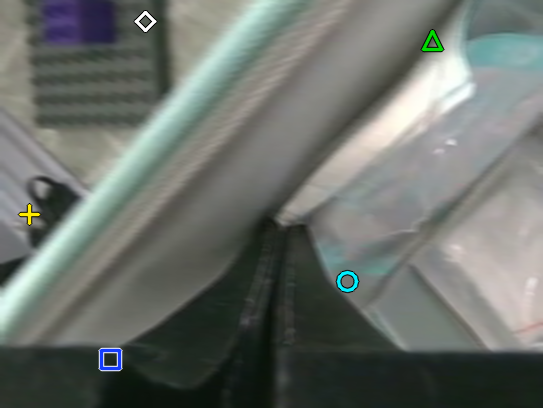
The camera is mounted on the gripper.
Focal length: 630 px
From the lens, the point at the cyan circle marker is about 16.1 centimeters away.
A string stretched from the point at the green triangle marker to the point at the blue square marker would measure 9.2 centimeters.
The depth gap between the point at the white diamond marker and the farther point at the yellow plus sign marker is 12.6 centimeters.
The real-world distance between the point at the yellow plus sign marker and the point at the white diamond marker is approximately 22.4 centimeters.
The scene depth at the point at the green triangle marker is 11.1 centimeters.
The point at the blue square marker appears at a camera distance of 3.6 centimeters.
